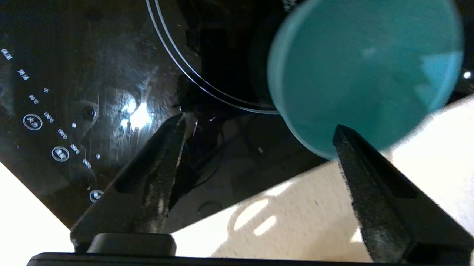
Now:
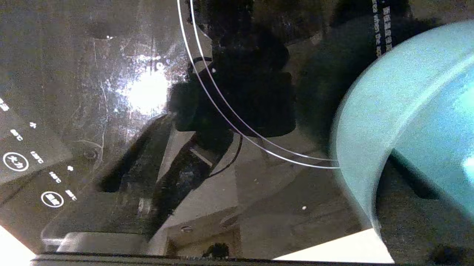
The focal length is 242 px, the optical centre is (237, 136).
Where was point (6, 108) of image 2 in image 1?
[26, 77]
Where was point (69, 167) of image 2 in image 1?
[73, 124]
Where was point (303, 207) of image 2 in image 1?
[260, 150]
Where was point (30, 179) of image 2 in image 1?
[43, 136]
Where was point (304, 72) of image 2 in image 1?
[240, 37]
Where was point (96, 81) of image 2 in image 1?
[92, 53]
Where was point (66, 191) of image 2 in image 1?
[70, 146]
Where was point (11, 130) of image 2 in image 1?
[29, 96]
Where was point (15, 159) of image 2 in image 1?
[32, 119]
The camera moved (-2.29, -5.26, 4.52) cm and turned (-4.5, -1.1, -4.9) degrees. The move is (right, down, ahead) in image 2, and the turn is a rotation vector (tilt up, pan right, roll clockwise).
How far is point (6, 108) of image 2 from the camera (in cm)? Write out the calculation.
Same point in image 1: (26, 77)
Lens distortion: small
Without the rotation = (26, 77) rotated by (4.5, 1.1, 4.9) degrees = (35, 40)
Parallax in y = 40 - 108 = -68 px
Pixels from centre = 40 - 136 = -96 px
Depth = (focal length · move down - pixels from centre · move ahead) / parallax = (242 · (-5.26) - (-96) · 4.52) / (-68) = (-1272.92 - (-433.92)) / (-68) = -839 / (-68) = 12.3 cm
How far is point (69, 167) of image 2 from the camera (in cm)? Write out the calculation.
Same point in image 1: (73, 124)
Lens distortion: small
Without the rotation = (73, 124) rotated by (4.5, 1.1, 4.9) degrees = (81, 91)
Parallax in y = 91 - 167 = -76 px
Pixels from centre = 91 - 136 = -45 px
Depth = (focal length · move down - pixels from centre · move ahead) / parallax = (242 · (-5.26) - (-45) · 4.52) / (-76) = (-1272.92 - (-203.4)) / (-76) = -1069.52 / (-76) = 14.1 cm
